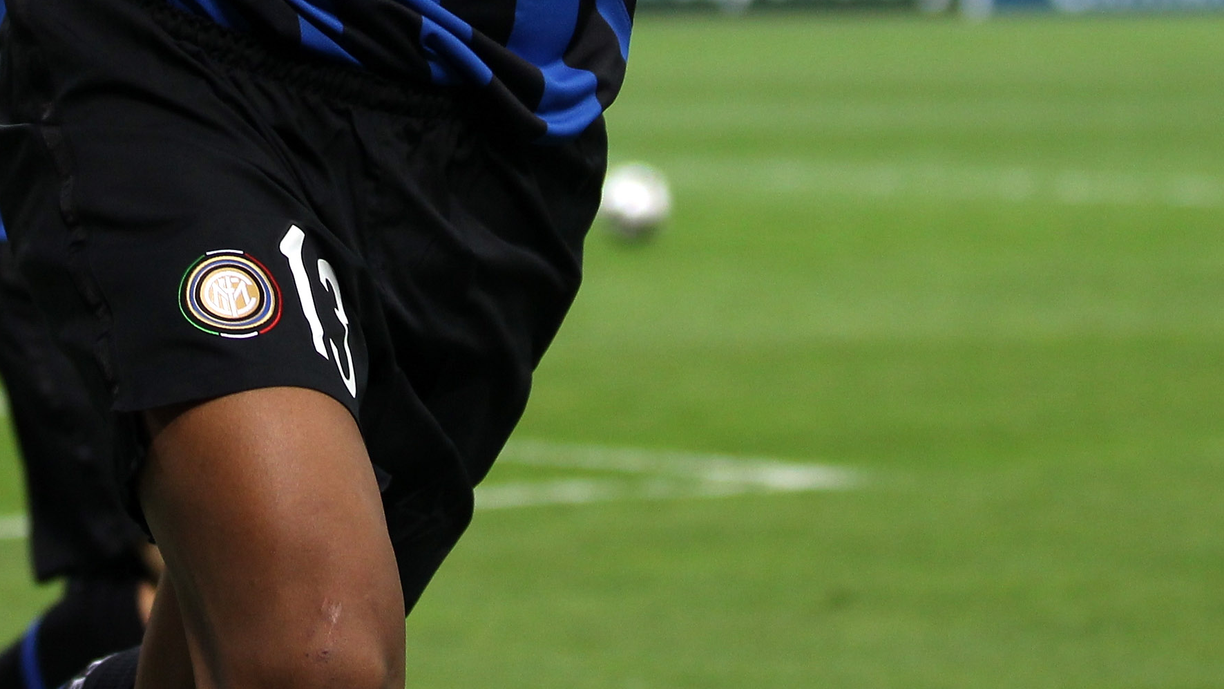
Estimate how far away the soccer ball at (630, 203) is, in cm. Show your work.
Opposite edges: (635, 162), (635, 243)
Physical span ~ 30.1 cm
Span in pixels = 243 - 162 = 81 px
Focal length ~ 6590 px
Distance = focal length * physical span / span in pixels = 6590 * 30.1 / 81 = 2448.9 cm
